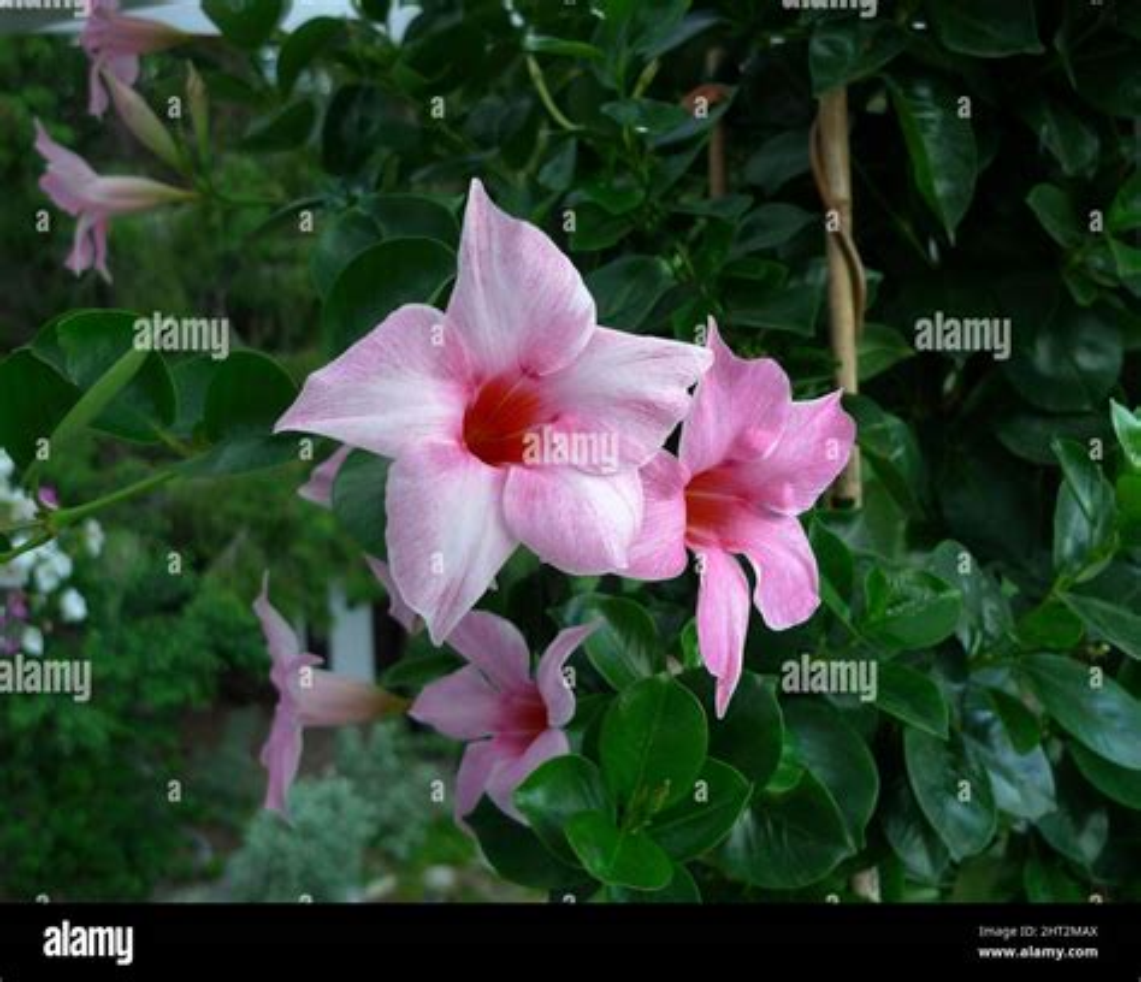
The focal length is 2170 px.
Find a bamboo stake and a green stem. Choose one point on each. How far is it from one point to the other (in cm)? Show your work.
Bamboo stake: at (841, 258), depth ≈ 61.4 cm
Green stem: at (104, 501), depth ≈ 50.4 cm
Offset in the image plane ≈ 19.7 cm
Depth offset = 61.4 − 50.4 = 11.0 cm
Straight-line distance = √(offset in the image plane² + depth offset²) = √(19.7² + 11.0²) = 22.6 cm
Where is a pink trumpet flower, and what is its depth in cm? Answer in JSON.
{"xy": [504, 417], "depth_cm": 45.3}
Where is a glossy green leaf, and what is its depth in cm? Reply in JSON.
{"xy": [653, 744], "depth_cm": 48.8}
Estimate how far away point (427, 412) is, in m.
0.43
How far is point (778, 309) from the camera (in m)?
0.60
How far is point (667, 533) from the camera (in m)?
0.45
